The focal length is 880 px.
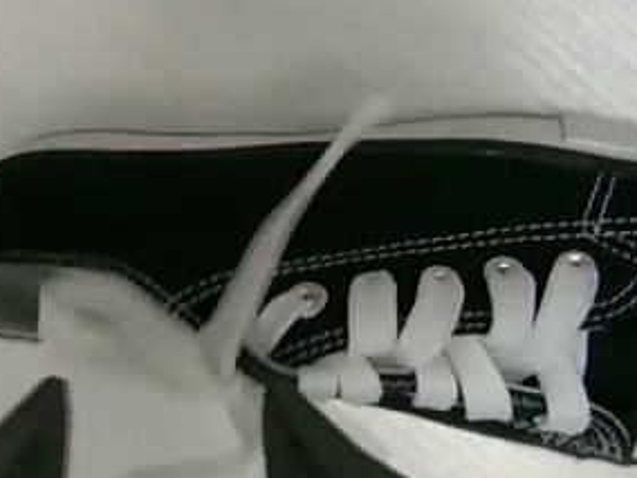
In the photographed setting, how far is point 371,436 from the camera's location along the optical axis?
291mm

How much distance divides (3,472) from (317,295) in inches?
4.89

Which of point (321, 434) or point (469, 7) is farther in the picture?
point (469, 7)

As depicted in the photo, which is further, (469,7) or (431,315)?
(469,7)

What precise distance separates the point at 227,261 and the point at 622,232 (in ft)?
0.319

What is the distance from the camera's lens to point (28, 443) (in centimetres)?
10.5

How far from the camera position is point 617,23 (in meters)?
0.253

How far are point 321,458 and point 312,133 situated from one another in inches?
6.90

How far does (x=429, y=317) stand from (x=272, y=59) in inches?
3.80

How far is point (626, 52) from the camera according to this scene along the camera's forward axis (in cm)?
25.5

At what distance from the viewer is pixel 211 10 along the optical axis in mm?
268

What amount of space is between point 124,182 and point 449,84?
0.099 m

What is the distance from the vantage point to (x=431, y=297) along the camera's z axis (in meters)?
0.222

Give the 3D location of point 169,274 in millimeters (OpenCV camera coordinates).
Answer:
(-36, 9, 209)

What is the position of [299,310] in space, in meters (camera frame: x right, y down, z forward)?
(-0.005, 0.017, 0.210)

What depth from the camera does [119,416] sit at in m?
0.302

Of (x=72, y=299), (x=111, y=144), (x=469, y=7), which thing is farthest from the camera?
(x=111, y=144)

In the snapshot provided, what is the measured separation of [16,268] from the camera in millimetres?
215

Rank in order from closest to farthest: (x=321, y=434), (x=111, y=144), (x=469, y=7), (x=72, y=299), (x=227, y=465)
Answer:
1. (x=321, y=434)
2. (x=72, y=299)
3. (x=469, y=7)
4. (x=111, y=144)
5. (x=227, y=465)

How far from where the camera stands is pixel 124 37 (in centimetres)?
27.4

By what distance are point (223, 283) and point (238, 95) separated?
0.275 feet

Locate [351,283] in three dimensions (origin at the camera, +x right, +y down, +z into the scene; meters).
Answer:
(0.007, 0.011, 0.215)

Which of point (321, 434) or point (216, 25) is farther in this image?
point (216, 25)
